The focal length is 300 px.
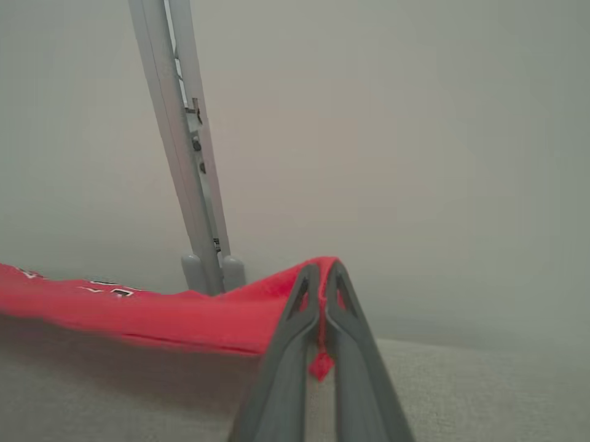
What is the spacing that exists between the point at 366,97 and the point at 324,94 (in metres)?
0.05

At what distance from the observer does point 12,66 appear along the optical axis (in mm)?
453

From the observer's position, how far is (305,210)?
463mm

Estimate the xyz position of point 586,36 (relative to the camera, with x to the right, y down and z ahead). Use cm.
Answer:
(28.5, -18.2, 26.5)

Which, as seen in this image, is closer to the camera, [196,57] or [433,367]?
[433,367]

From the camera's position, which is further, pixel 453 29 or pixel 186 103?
pixel 186 103

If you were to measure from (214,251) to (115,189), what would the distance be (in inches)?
7.68

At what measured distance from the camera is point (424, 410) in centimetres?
21.9

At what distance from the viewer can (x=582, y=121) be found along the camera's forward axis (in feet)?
0.99

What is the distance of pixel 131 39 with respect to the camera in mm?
392

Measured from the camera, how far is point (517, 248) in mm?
397

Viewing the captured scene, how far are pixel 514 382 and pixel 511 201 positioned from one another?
0.22 m

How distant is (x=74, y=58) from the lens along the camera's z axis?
423 mm

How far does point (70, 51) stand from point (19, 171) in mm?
283

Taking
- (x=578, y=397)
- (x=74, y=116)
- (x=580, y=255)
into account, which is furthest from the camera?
(x=74, y=116)

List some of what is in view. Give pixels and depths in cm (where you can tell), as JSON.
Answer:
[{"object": "post", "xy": [183, 153], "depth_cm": 46.9}, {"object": "garment", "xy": [109, 307]}]

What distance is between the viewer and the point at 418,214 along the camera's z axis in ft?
1.36

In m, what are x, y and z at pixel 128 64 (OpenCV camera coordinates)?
(-0.221, -0.207, 0.409)
